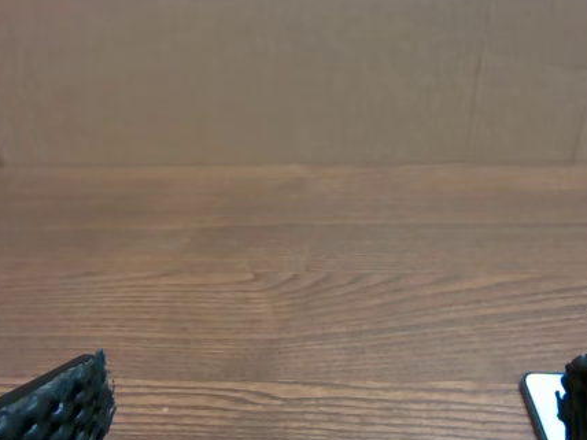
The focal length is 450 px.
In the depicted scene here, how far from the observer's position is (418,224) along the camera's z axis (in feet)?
1.526

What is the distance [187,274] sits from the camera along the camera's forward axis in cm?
41.1

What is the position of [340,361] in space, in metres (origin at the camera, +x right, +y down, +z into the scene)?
(0.034, 0.100, 0.312)

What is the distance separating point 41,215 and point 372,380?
42.7cm

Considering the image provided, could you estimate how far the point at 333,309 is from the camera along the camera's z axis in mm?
360

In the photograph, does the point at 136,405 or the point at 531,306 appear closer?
the point at 136,405

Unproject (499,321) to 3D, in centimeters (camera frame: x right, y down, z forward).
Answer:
(16.1, 7.9, 33.4)

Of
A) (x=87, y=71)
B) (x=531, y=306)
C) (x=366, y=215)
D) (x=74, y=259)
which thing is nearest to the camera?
(x=531, y=306)

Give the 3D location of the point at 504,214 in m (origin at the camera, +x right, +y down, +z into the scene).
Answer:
(0.231, -0.006, 0.471)

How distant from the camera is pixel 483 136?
0.579 metres

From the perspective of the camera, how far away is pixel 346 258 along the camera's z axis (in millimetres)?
418

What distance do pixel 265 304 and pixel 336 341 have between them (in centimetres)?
7.1

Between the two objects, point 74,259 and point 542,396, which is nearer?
point 542,396

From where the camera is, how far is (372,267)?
403 millimetres

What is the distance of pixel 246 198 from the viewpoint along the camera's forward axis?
0.538 m

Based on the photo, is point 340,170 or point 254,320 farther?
point 340,170

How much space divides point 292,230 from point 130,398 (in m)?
0.228

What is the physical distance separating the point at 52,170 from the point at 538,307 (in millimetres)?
629

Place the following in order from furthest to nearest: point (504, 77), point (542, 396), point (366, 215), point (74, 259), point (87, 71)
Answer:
1. point (87, 71)
2. point (504, 77)
3. point (366, 215)
4. point (74, 259)
5. point (542, 396)

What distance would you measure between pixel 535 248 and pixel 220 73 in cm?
42.4

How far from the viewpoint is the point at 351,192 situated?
53.7 centimetres

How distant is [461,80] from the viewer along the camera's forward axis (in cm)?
54.9

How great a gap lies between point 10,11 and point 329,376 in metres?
0.586
